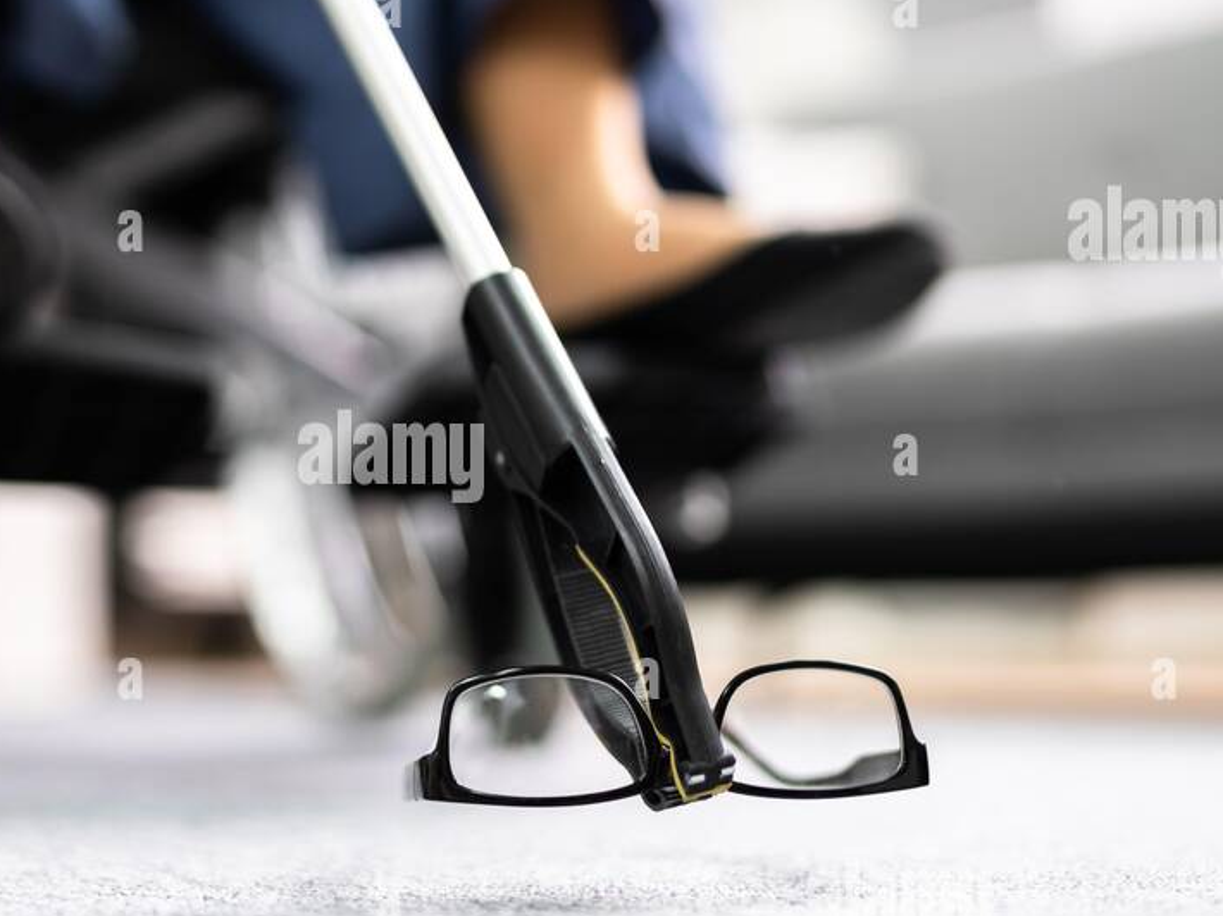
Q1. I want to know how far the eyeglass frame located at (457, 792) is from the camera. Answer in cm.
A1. 67.0 centimetres

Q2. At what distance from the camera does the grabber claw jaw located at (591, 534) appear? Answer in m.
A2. 0.696 metres

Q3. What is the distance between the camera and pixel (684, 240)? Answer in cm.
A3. 91.5 centimetres

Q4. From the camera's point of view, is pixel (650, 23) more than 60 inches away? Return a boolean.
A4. false

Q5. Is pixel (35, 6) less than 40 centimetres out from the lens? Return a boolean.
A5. false

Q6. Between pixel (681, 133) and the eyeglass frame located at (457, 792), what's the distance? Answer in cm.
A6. 44.7 centimetres

